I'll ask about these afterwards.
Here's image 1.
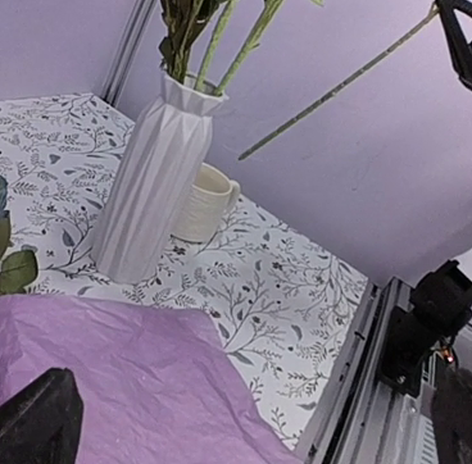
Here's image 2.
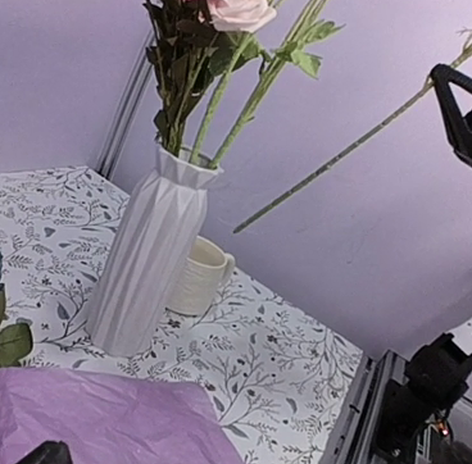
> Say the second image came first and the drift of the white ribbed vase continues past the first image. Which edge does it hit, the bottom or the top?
The top
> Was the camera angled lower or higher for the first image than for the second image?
Lower
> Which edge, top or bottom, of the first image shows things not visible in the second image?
Bottom
